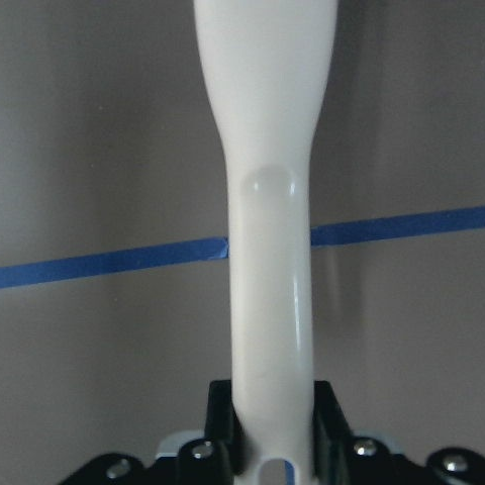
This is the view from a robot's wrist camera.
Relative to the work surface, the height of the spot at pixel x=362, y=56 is 0.000 m.
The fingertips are 0.061 m off the work surface.
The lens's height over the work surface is 0.191 m.
